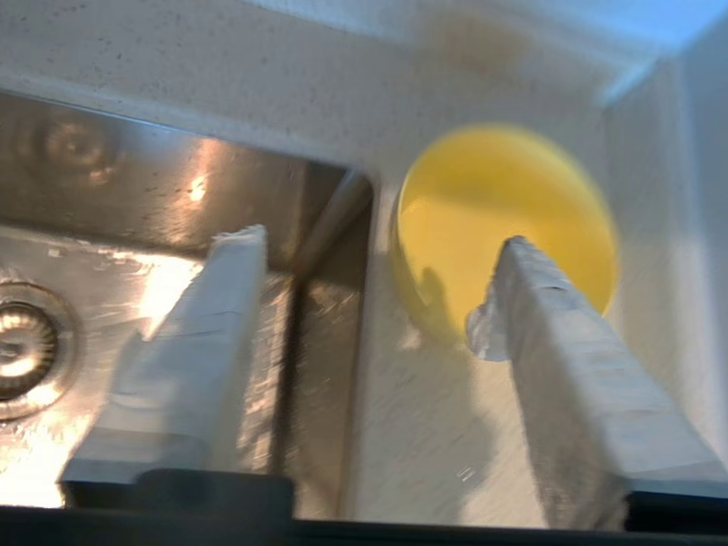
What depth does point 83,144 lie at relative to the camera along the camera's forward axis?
0.30 m

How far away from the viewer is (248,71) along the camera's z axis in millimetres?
305

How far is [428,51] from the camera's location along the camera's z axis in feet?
1.13

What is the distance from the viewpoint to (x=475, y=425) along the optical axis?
0.879 ft

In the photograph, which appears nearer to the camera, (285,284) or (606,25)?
(606,25)

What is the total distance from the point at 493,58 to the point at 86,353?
417 millimetres

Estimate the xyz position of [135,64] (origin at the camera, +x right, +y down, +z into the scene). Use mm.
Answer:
(-138, -126, 285)

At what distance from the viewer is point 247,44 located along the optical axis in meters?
0.31

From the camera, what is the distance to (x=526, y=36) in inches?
13.28

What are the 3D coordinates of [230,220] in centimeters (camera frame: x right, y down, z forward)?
(-10.5, -4.2, 38.1)

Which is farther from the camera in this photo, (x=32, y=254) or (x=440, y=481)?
(x=32, y=254)

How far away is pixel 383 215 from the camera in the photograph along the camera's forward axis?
0.30 meters

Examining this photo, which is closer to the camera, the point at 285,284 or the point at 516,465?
the point at 516,465

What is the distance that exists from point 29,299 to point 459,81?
0.41 metres

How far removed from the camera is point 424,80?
1.117ft

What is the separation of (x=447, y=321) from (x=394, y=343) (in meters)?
0.03

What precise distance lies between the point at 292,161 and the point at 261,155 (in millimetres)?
19

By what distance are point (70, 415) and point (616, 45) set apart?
1.693 feet

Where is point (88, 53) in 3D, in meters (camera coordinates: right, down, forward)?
(-0.163, -0.130, 0.278)

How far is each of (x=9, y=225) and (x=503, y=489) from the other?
45.8 cm

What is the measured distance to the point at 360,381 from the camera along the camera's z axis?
0.874ft
